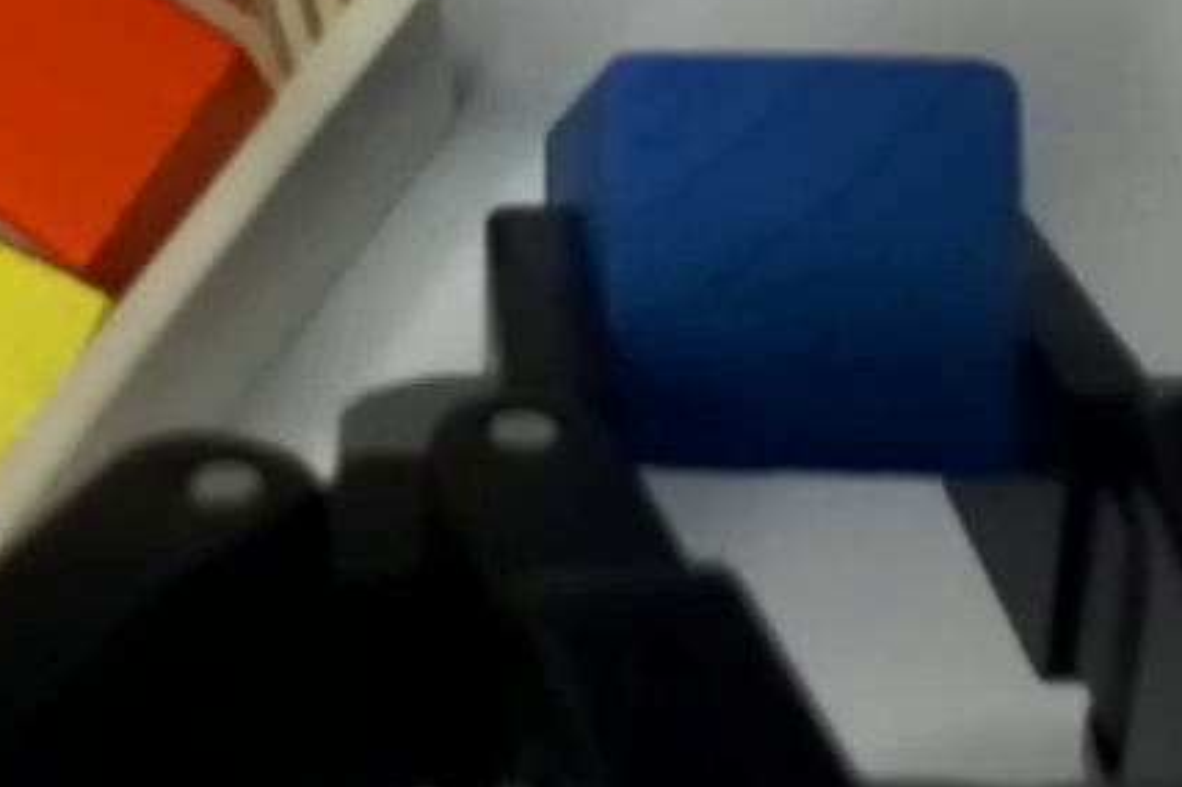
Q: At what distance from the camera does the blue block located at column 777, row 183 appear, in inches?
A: The camera is 5.7 in from the blue block located at column 777, row 183.
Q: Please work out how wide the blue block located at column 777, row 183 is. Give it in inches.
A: Maybe 1.2 in.
